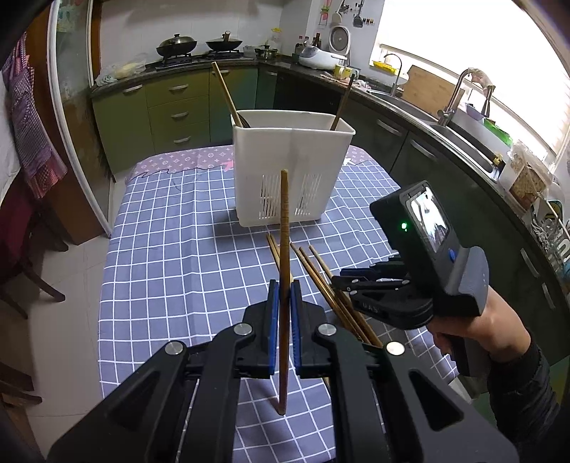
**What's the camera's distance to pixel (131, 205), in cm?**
32.7 centimetres

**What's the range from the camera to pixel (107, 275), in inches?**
9.3 inches

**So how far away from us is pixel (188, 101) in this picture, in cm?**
129.6 centimetres

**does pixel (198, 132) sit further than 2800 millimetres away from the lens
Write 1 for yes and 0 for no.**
0

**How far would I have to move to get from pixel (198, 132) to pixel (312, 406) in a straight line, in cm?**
184.0 centimetres

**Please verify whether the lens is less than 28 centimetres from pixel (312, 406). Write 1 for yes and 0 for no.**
1

